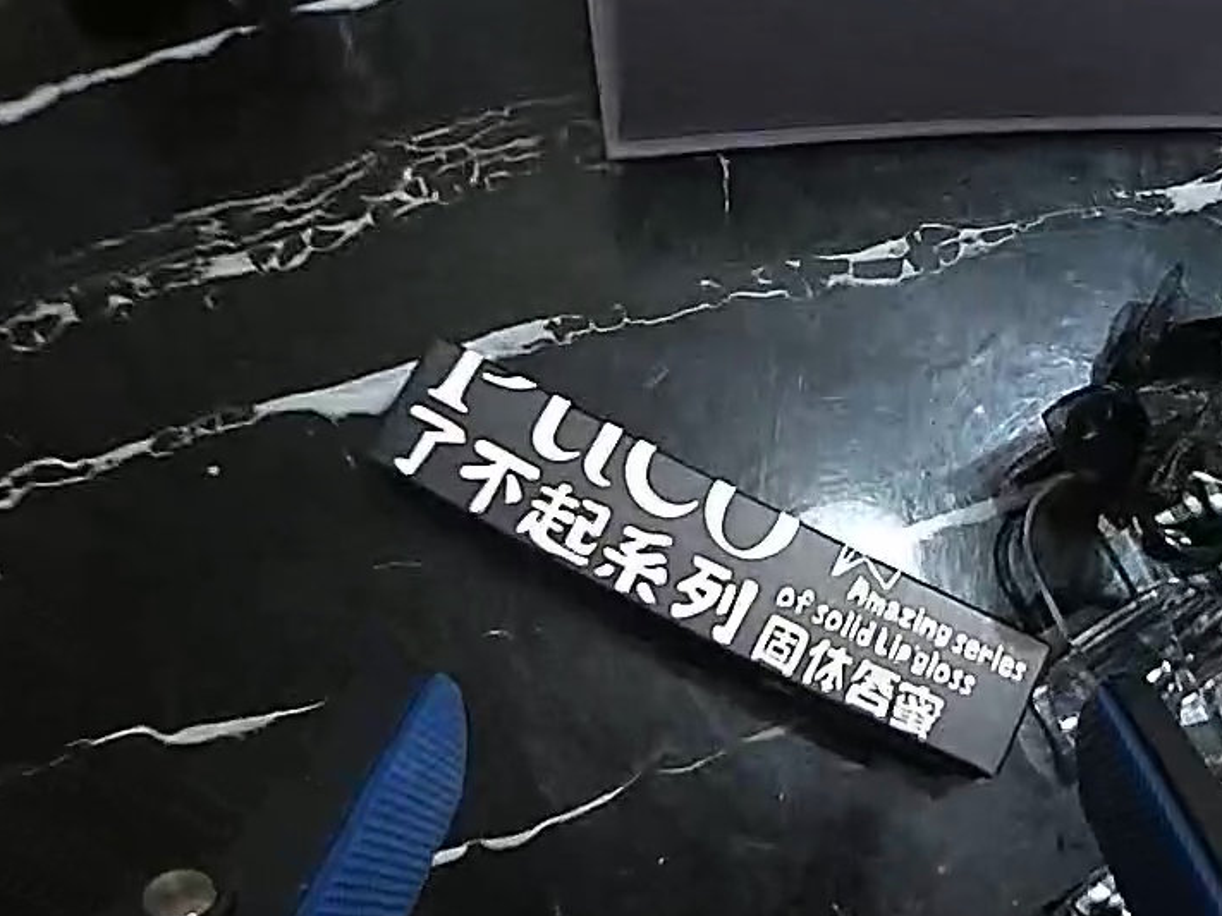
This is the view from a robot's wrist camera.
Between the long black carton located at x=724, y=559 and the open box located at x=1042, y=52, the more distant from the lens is the open box.
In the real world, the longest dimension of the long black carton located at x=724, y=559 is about 0.12 meters.
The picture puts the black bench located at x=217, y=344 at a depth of 0.19 meters.
